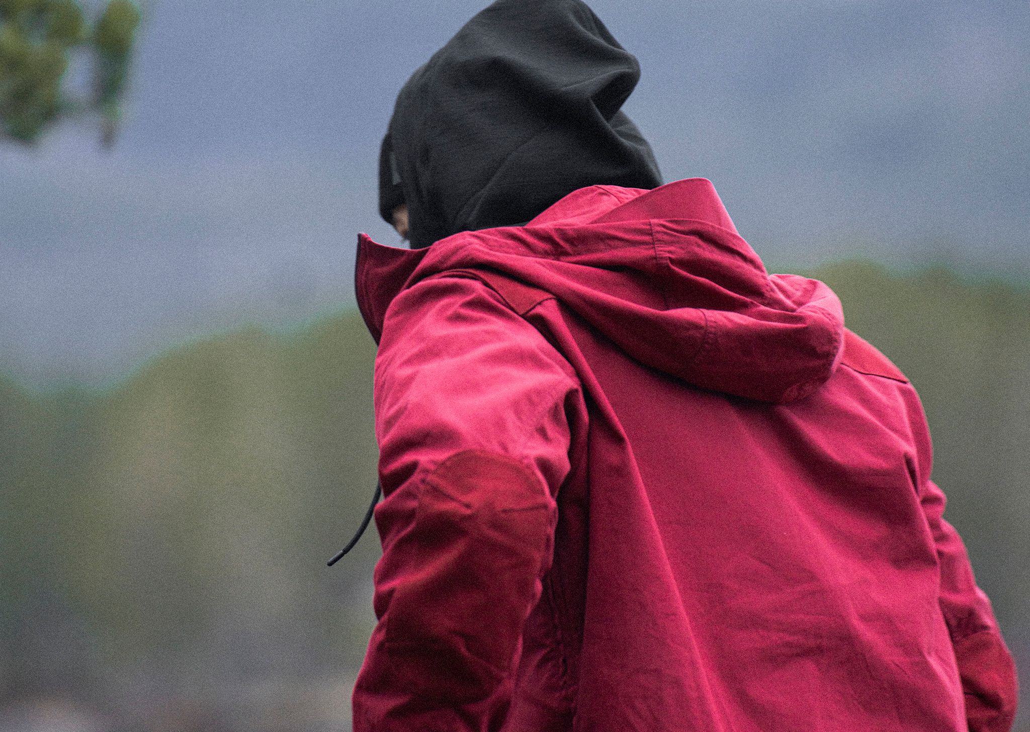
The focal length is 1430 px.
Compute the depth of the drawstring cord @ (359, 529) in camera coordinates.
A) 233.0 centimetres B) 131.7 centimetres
B)
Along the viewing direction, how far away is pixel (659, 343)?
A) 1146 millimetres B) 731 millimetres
A)
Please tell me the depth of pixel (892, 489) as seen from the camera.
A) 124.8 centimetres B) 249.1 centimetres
A)
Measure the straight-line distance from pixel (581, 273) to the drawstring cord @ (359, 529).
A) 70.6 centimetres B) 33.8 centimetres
B)
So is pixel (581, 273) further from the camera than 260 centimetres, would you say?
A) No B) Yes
A)
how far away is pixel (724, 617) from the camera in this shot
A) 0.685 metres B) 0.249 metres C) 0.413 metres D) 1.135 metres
D)
